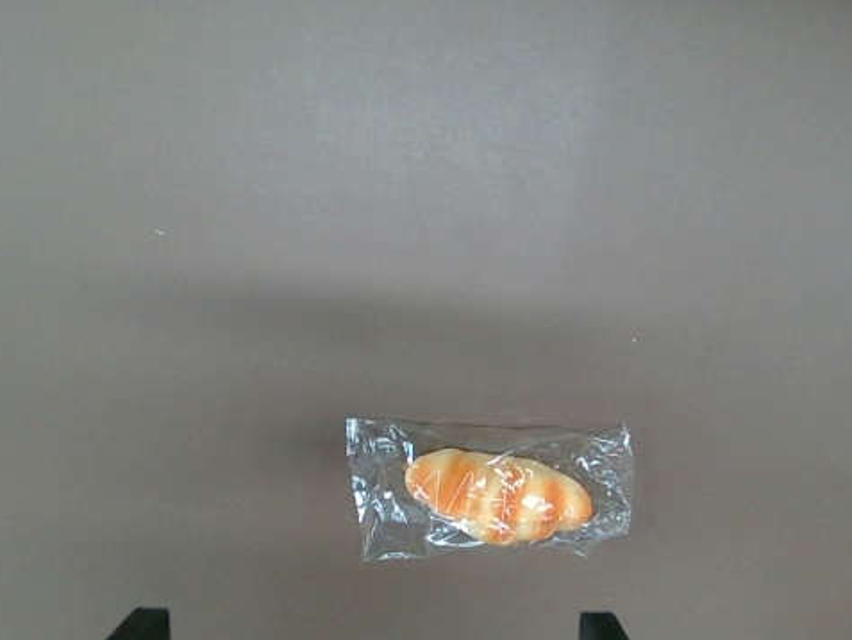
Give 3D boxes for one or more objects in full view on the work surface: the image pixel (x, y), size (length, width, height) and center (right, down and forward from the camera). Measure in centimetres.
1. plastic wrapped bread: [420, 490], [19.7, 10.6, 3.6], [4.7, 11.8, 47.8] cm

